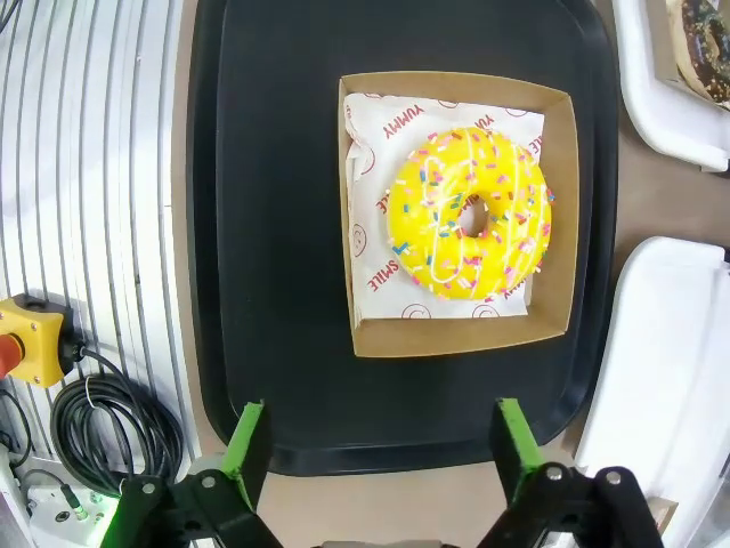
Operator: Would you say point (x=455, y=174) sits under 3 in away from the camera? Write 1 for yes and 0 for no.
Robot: 0
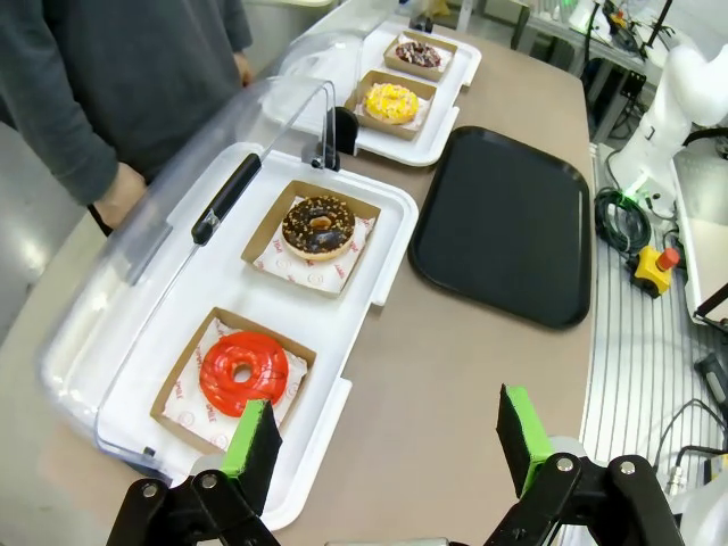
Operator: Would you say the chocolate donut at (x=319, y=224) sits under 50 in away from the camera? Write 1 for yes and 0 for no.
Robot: 1
